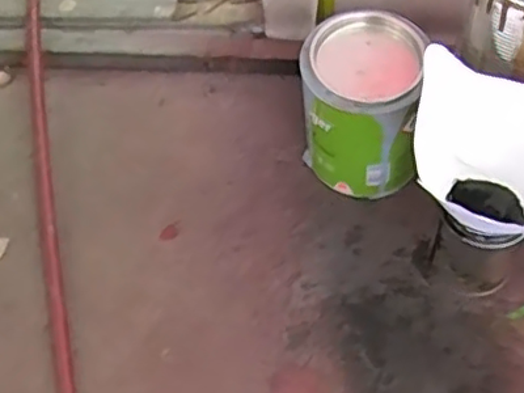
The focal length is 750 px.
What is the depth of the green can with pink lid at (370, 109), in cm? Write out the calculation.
Edges: (363, 9), (363, 198)
Physical size ≈ 16.6 cm
Apparent size = 198 − 9 = 189 px
Depth = focal length × physical size / apparent size = 750 × 16.6 / 189 = 65.9 cm
